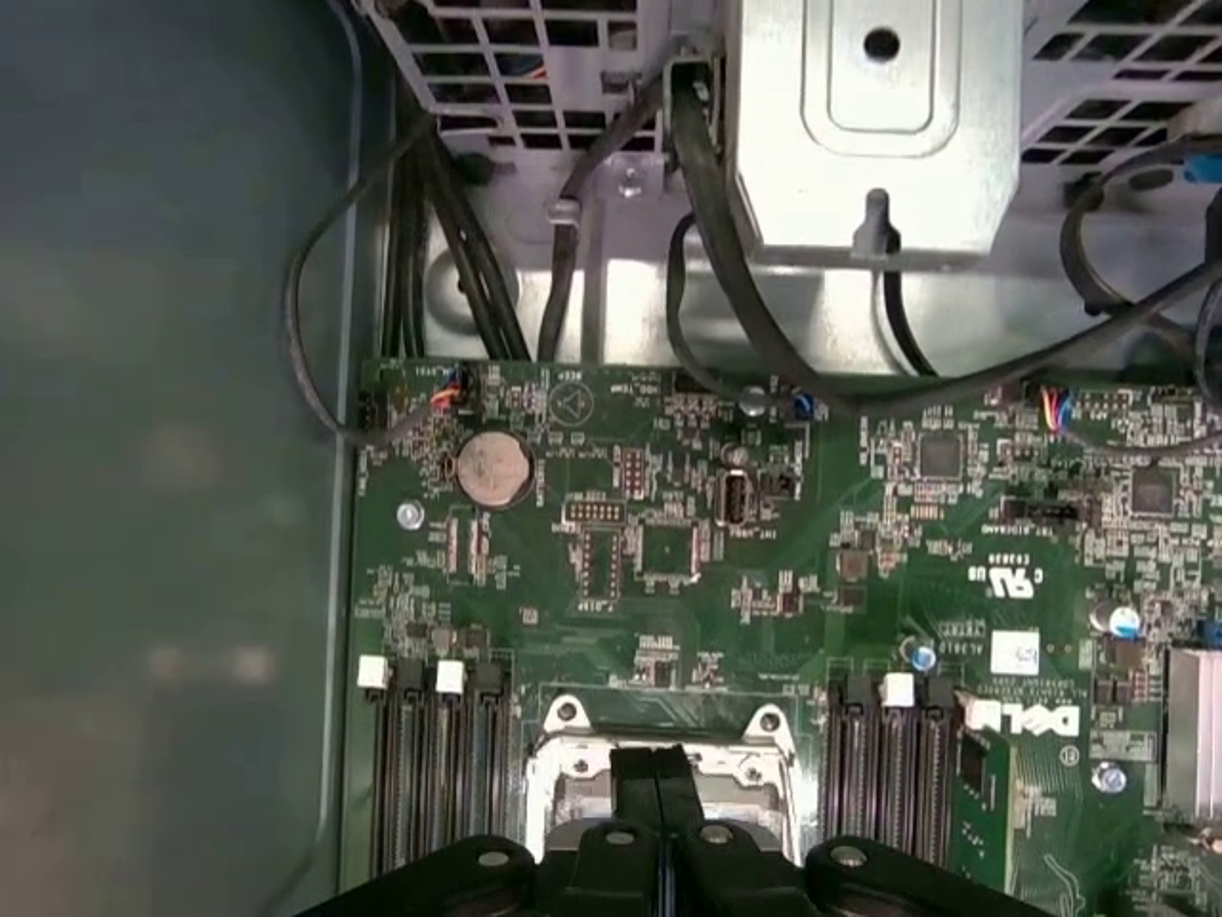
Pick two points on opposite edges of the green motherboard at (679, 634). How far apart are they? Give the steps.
Physical size ≈ 22.6 cm
Opposite edges: (349, 620), (1168, 655)
Size in the image = √((1168 − 349)² + (655 − 620)²) = 820 px
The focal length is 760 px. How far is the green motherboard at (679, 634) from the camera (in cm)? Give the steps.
Depth = focal length × physical size / size in the image = 760 × 22.6 / 820 = 20.9 cm
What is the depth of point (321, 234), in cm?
17.9
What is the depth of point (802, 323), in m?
0.22
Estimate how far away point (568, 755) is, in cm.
20.1
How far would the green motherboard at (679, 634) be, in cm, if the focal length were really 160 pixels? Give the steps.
Depth = focal length × physical size / size in the image = 160 × 22.6 / 820 = 4.4 cm
